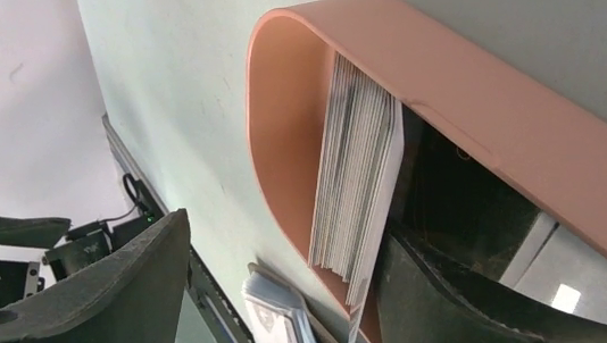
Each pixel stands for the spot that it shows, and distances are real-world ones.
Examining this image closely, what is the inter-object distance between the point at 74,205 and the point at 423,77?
3.154 ft

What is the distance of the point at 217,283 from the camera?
56.2cm

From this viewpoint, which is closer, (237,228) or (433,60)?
(433,60)

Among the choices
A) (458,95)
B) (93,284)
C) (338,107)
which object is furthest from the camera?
(338,107)

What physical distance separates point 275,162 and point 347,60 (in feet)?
0.286

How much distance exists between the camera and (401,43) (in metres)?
0.138

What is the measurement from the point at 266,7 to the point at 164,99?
10.35 inches

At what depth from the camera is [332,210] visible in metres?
0.165

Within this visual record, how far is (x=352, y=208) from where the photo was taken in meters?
0.155

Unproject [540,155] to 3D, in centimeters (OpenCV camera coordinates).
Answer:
(5.1, -0.4, 10.7)

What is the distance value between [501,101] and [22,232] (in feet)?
1.205

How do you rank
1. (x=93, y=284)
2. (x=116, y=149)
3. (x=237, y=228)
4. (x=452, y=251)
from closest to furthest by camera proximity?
(x=93, y=284)
(x=452, y=251)
(x=237, y=228)
(x=116, y=149)

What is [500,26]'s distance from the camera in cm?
14.0

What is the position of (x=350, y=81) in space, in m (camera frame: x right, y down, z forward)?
(0.013, -0.025, 0.138)

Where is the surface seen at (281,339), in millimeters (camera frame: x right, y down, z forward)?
(-16, 118, 347)

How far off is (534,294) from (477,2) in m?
0.086

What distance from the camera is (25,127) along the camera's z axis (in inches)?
32.59

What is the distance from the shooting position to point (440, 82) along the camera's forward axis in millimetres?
125

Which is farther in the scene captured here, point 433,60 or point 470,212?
point 470,212

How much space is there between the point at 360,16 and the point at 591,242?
0.091 metres

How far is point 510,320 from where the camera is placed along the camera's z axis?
0.072 m

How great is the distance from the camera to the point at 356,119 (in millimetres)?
142

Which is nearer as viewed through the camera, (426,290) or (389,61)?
(426,290)
